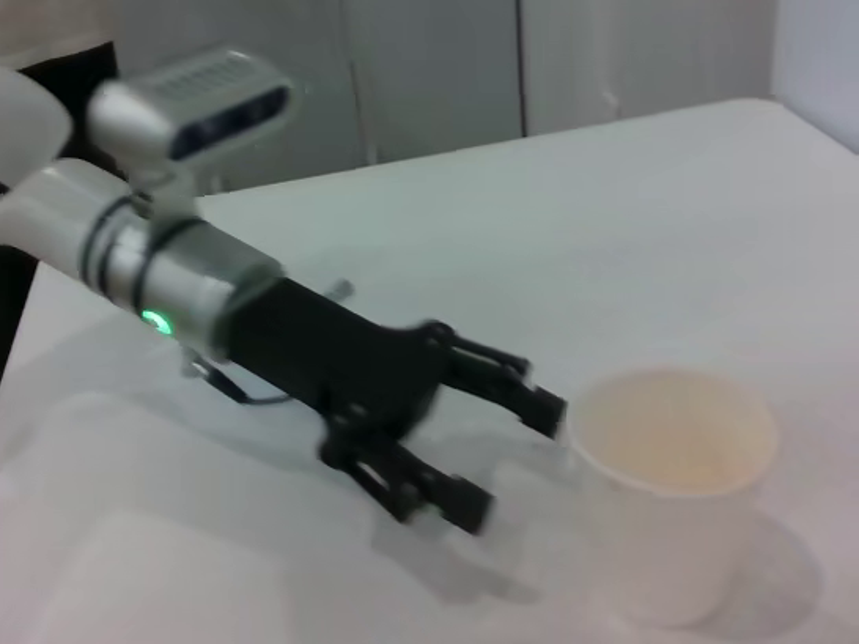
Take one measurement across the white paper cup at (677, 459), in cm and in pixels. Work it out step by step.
True size ≈ 10.2 cm
Edge pixels: (659, 371), (710, 611)
Size in the image = √((710 − 659)² + (611 − 371)²) = 245 px
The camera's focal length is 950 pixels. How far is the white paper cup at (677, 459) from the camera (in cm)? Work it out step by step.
Depth = focal length × true size ÷ size in the image = 950 × 10.2 ÷ 245 = 39.6 cm
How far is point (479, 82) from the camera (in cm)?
161.7
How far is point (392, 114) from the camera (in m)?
1.62
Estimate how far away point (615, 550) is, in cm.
36.9
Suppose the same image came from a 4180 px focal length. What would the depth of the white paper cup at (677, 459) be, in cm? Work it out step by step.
Depth = focal length × true size ÷ size in the image = 4180 × 10.2 ÷ 245 = 174.0 cm
